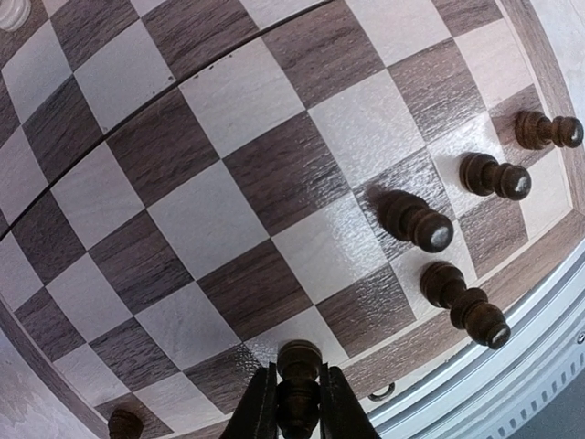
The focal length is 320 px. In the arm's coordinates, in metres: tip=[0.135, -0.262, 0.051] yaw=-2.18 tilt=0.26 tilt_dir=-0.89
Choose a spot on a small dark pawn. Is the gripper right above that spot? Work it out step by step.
Small dark pawn: pixel (409, 219)
Where the gripper would land: (297, 379)
Offset right in the image: about 0.035 m
Offset up in the image: about 0.049 m
Image right, in the arm's axes = (cos(yaw), sin(yaw)) = (cos(-2.18), sin(-2.18)) = (-0.572, -0.820)
Image up, in the arm's axes = (-sin(yaw), cos(yaw)) = (0.820, -0.572)
Move = offset right * image right + offset up * image up = 0.035 * (-0.572, -0.820) + 0.049 * (0.820, -0.572) = (0.020, -0.057) m
Target = tip + move = (0.135, -0.262) + (0.020, -0.057) = (0.155, -0.319) m
Length of the move = sqrt(0.020^2 + (-0.057)^2) = 0.060 m
Lined up (within 0.02 m)? 0.060 >= 0.02, so no
